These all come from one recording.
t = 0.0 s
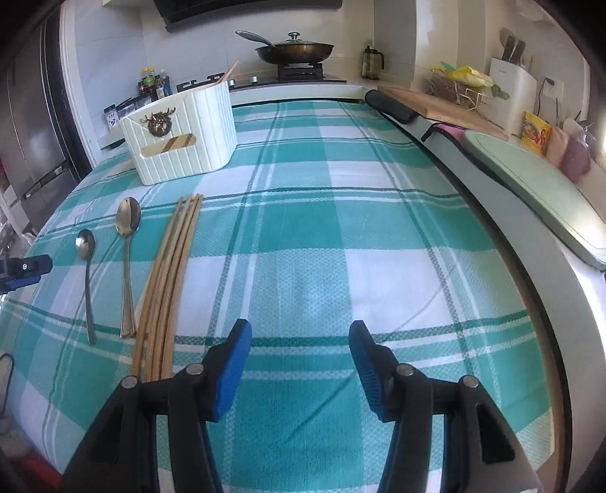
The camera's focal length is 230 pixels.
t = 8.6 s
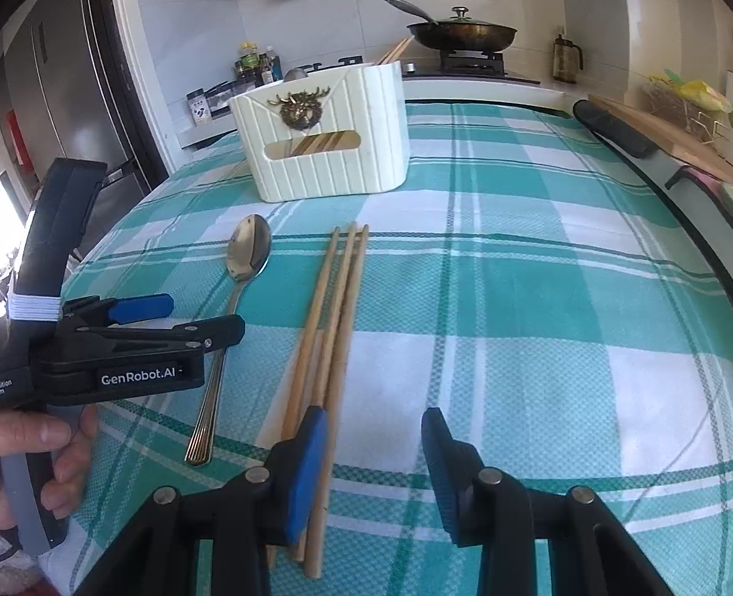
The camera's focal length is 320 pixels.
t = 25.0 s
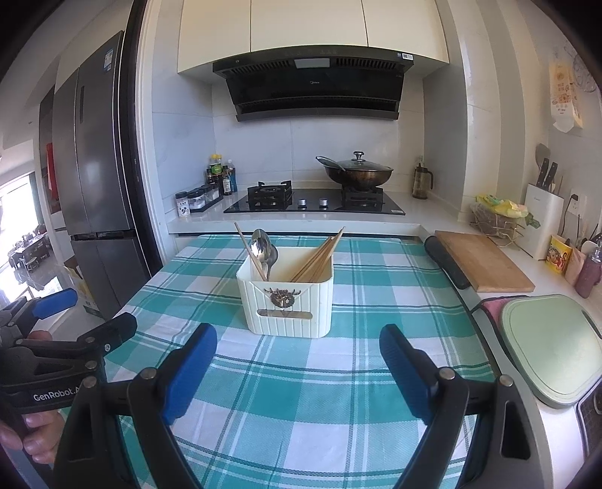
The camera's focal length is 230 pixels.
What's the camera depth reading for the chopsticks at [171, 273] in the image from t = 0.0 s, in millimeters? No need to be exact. Roughly 180 millimeters.
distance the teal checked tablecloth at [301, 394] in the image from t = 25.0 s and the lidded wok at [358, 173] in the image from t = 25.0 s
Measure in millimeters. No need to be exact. Roughly 815 millimeters.
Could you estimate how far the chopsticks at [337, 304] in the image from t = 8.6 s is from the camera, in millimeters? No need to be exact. Maybe 191 millimeters.
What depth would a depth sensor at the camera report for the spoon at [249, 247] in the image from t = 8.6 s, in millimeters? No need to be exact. The spoon at [249, 247] in the image from t = 8.6 s sits about 234 millimeters away.
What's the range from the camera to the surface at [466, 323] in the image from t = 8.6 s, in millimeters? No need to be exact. Somewhere near 169 millimeters.
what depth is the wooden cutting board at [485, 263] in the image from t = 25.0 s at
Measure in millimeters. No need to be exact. It's about 445 millimeters away.
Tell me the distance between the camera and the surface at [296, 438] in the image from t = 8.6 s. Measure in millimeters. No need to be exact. I'd estimate 92 millimeters.
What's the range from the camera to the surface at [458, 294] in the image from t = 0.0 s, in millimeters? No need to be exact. Roughly 153 millimeters.
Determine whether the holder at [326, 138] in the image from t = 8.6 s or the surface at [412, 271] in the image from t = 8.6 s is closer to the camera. The surface at [412, 271] in the image from t = 8.6 s sits closer.
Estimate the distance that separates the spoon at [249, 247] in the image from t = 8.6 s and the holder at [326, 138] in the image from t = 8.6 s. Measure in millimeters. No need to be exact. 125 millimeters
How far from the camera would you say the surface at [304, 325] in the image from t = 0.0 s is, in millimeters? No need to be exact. The camera is 150 millimeters from the surface at [304, 325] in the image from t = 0.0 s.
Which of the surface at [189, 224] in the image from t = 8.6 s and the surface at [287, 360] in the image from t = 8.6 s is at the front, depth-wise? The surface at [287, 360] in the image from t = 8.6 s is closer.
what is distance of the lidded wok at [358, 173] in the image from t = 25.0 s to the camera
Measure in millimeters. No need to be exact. The camera is 859 millimeters from the lidded wok at [358, 173] in the image from t = 25.0 s.
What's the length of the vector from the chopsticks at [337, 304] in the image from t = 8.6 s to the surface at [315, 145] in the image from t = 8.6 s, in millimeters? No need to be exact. Approximately 169 millimeters.
